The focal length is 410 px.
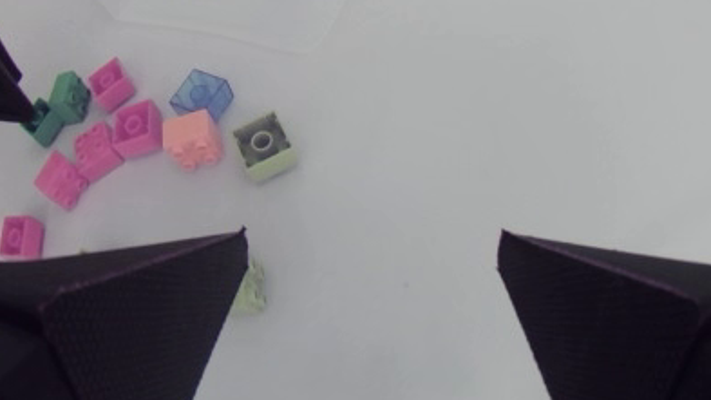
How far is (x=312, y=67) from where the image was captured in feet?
0.931

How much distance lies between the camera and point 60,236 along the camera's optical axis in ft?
0.810

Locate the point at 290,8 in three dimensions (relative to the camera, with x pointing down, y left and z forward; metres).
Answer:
(-0.125, 0.045, 0.248)

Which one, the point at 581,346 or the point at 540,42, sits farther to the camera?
the point at 540,42

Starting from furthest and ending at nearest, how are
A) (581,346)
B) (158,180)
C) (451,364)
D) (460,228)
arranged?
(158,180), (460,228), (451,364), (581,346)

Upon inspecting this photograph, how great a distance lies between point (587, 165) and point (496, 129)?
6.7 cm

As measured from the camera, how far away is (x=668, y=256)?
8.30 inches

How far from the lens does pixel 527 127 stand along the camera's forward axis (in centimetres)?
25.4

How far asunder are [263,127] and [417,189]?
0.333 feet

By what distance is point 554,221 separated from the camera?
0.750ft

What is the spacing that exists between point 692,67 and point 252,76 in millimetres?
380

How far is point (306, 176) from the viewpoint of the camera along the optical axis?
0.829ft

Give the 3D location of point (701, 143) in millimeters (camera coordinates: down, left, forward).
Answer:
(-32, -269, 236)

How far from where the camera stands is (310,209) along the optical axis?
24.4 cm

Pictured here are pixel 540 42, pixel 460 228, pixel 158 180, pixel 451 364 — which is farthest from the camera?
pixel 540 42

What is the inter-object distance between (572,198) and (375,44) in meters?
0.177

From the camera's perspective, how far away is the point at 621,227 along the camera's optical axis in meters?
0.222

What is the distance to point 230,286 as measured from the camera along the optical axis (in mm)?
98

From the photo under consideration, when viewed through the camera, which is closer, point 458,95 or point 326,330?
point 326,330

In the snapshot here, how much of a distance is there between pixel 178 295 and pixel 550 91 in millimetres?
274

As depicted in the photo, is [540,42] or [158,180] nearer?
[158,180]

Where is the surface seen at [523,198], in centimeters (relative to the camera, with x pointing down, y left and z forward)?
(0.1, -10.2, 23.6)

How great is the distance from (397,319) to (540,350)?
13.8cm
